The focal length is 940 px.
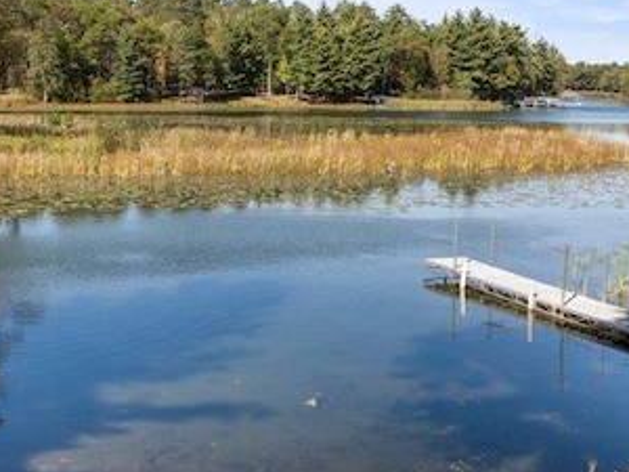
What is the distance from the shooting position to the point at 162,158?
101ft

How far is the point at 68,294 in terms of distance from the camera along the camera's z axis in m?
14.8

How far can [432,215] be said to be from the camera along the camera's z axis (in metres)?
25.1

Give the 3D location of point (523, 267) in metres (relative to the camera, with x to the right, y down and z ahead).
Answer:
(3.96, 0.60, 18.53)

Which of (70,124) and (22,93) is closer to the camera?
(70,124)

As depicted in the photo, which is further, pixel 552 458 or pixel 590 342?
pixel 590 342

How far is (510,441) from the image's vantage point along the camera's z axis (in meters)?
9.36

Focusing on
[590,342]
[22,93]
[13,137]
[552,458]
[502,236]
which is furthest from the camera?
[22,93]

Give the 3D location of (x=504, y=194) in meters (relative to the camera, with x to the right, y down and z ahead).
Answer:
(5.84, -1.31, 30.04)

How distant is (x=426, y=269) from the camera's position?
1790 cm

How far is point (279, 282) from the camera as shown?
16.6 meters

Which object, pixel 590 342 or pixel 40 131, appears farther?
pixel 40 131

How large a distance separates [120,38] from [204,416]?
71761 mm

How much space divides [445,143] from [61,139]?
15.1 metres

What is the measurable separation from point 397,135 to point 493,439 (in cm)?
3303

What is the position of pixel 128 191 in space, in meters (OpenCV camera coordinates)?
(-5.35, -1.27, 26.56)

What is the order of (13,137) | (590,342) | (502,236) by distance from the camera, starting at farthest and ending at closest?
(13,137) > (502,236) > (590,342)

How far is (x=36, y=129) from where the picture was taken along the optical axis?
3798cm

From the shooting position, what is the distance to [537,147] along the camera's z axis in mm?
38472

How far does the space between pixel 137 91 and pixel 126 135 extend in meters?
41.8

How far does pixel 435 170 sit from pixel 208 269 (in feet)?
62.2

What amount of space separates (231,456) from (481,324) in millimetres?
6602

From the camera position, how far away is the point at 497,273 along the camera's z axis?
1649 centimetres
